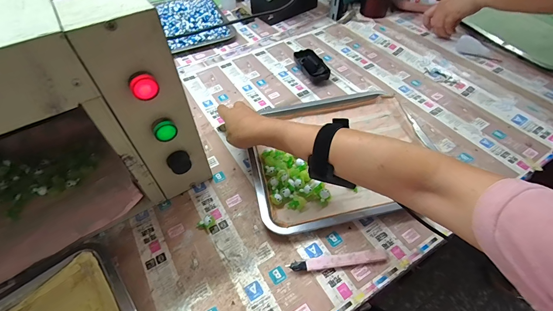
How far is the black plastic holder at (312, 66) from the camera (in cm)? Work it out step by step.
Edges: (300, 50), (324, 81)
Physical size across the line of sight ~ 9.0 cm
Apparent size = sqrt((324 - 300)**2 + (81 - 50)**2) = 39 px
Focal length ~ 290 px
Distance from the camera = focal length * physical size / apparent size = 290 * 9.0 / 39 = 66.9 cm
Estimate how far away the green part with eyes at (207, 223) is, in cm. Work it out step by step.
Edges: (197, 224), (216, 223)
Physical size across the line of sight ~ 2.8 cm
Apparent size = sqrt((216 - 197)**2 + (224 - 223)**2) = 19 px
Distance from the camera = focal length * physical size / apparent size = 290 * 2.8 / 19 = 42.7 cm
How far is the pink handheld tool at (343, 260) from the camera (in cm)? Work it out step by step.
Edges: (289, 267), (386, 253)
Physical size across the line of sight ~ 13.3 cm
Apparent size = sqrt((386 - 289)**2 + (267 - 253)**2) = 98 px
Distance from the camera = focal length * physical size / apparent size = 290 * 13.3 / 98 = 39.4 cm
